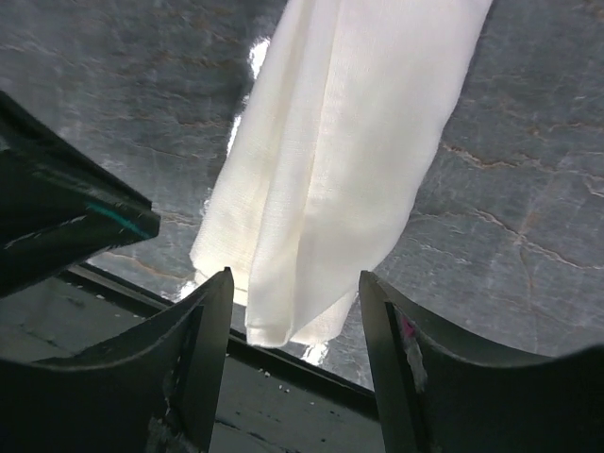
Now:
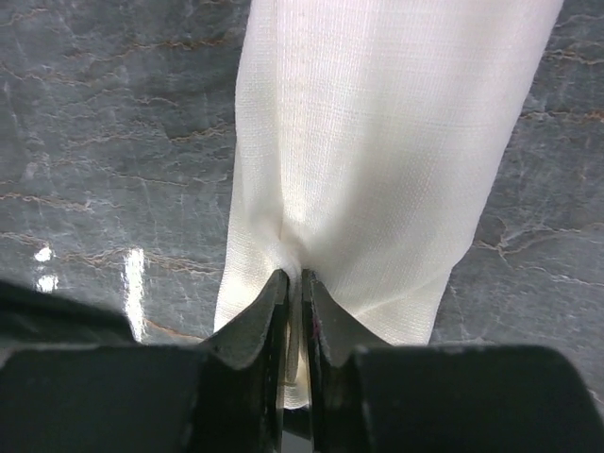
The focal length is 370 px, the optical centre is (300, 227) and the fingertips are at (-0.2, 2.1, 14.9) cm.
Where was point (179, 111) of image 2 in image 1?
[189, 106]
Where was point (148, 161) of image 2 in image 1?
[160, 138]
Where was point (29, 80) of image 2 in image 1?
[79, 67]
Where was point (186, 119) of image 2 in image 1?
[193, 112]
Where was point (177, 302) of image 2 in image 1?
[163, 247]
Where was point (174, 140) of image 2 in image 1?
[182, 125]
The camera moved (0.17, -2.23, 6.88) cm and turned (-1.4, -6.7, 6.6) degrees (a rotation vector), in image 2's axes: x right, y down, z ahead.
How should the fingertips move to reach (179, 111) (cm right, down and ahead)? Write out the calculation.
Match in image 1: (189, 106)
Lens distortion: small
With the camera's turn undone = (189, 106) rotated by (1.4, 6.7, -6.6) degrees = (221, 111)
Shift in x = 221 - 179 = 42 px
Pixels from centre = 221 - 300 = -79 px
Depth = (focal length · move right - pixels from centre · move ahead) / shift = (370 · 0.17 - (-79) · 6.88) / 42 = (62.9 - (-543.52)) / 42 = 606.42 / 42 = 14.4 cm
Right of the camera = (x - centre x) · depth / focal length = (179 - 300) · 14.4 / 370 = -4.7 cm
Down from the camera = (y - centre y) · depth / focal length = (111 - 227) · 14.4 / 370 = -4.5 cm
From the fingertips = (right, down, depth) - fingertips = (-4.7, -4.5, 14.4) - (-0.2, 2.1, 14.9) = (-4.5, -6.6, -0.5) cm
If I closed now, would that point be between the fingertips? no
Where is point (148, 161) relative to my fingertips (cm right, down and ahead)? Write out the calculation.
Match in image 1: (160, 138)
Lens distortion: small
With the camera's turn undone = (160, 138) rotated by (1.4, 6.7, -6.6) degrees = (198, 146)
Shift in x = 198 - 148 = 50 px
Pixels from centre = 198 - 300 = -102 px
Depth = (focal length · move right - pixels from centre · move ahead) / shift = (370 · 0.17 - (-102) · 6.88) / 50 = (62.9 - (-701.76)) / 50 = 764.66 / 50 = 15.3 cm
Right of the camera = (x - centre x) · depth / focal length = (148 - 300) · 15.3 / 370 = -6.3 cm
Down from the camera = (y - centre y) · depth / focal length = (161 - 227) · 15.3 / 370 = -2.7 cm
From the fingertips = (right, down, depth) - fingertips = (-6.3, -2.7, 15.3) - (-0.2, 2.1, 14.9) = (-6.1, -4.8, 0.4) cm
If I closed now, would that point be between the fingertips? no
